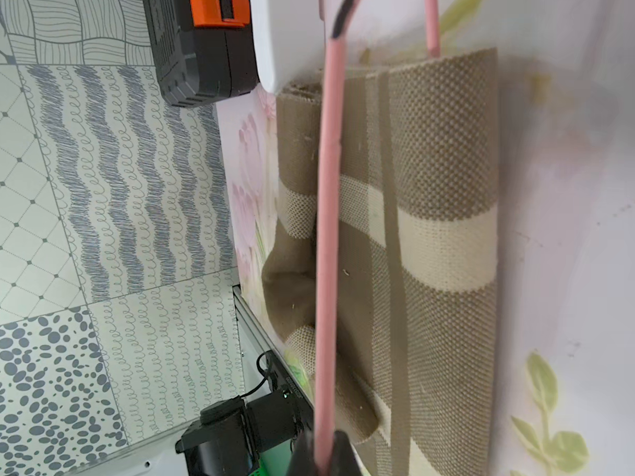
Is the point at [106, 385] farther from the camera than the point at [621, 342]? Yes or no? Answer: yes
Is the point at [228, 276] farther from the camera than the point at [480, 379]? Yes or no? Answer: yes
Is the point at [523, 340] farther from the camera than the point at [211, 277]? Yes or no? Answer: no
